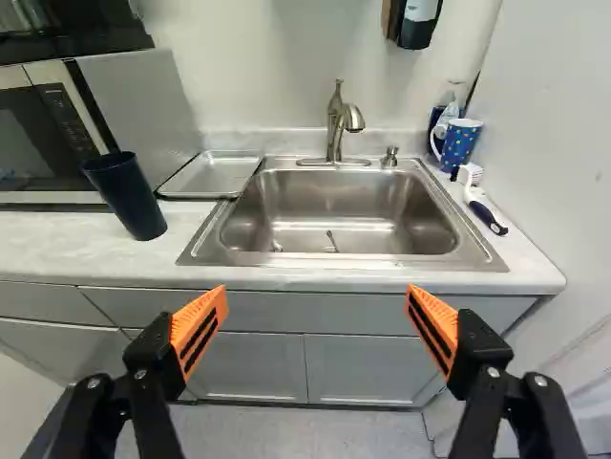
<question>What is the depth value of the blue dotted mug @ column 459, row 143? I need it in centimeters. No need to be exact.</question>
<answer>64</answer>
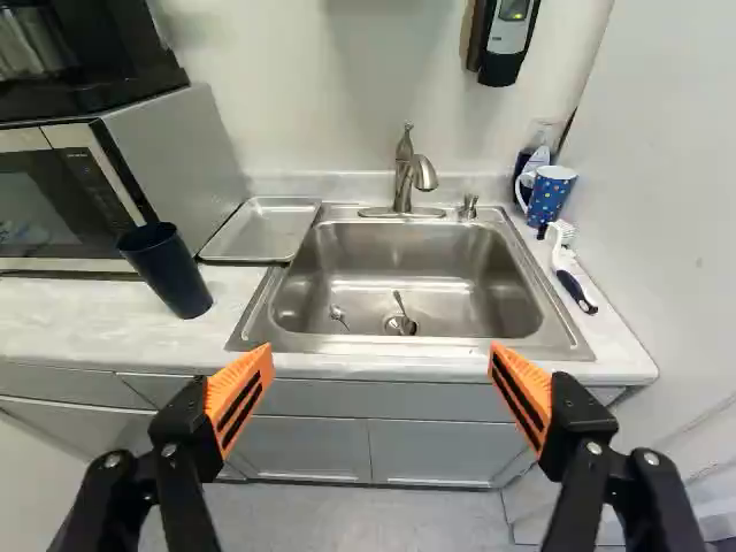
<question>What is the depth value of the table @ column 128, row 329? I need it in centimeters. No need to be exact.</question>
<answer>51</answer>
